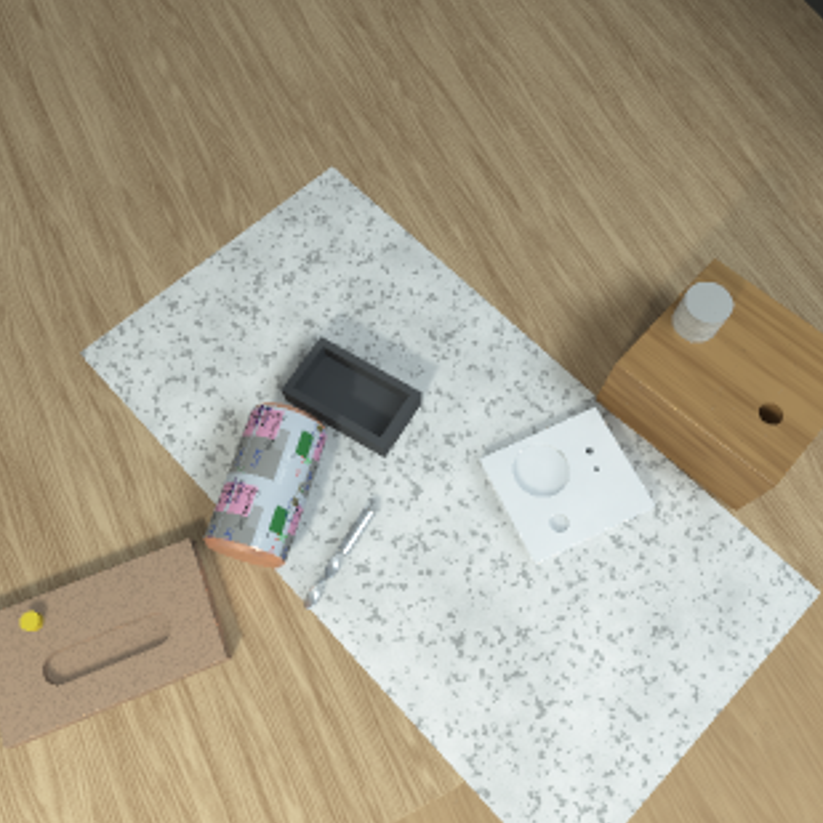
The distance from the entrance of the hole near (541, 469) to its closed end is 0.2 inches.
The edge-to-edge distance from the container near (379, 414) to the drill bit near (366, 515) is 1.9 inches.
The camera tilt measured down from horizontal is 66 deg.
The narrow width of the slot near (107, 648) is 1.0 inches.
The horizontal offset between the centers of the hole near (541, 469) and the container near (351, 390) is 7.0 inches.
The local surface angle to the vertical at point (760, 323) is 90 deg.
